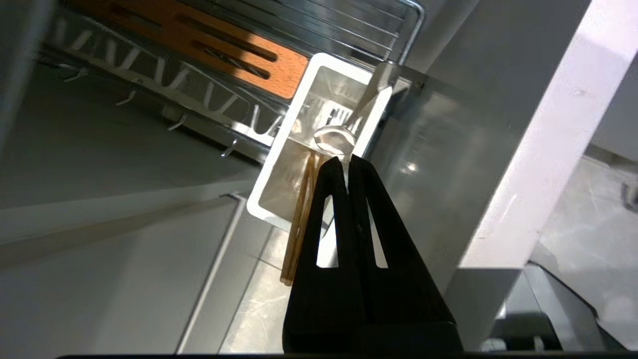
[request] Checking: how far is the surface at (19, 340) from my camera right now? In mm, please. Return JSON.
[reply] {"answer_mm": 190}
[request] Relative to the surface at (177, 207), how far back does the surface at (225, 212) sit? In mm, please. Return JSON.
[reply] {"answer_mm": 119}
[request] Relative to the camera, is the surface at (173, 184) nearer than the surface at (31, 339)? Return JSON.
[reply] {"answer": false}
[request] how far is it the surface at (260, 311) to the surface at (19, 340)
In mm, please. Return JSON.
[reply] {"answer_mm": 809}
